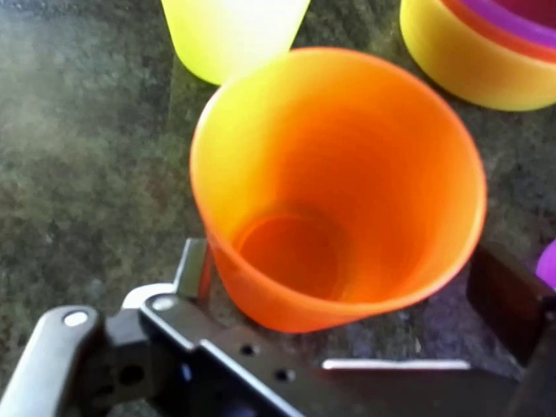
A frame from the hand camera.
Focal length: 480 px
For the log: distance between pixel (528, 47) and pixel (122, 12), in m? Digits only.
0.188

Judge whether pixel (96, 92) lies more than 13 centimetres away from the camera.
Yes

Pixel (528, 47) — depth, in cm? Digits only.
19.6

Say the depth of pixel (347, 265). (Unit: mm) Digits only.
198

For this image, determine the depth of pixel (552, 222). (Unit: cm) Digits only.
22.7

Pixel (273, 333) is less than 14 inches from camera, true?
Yes

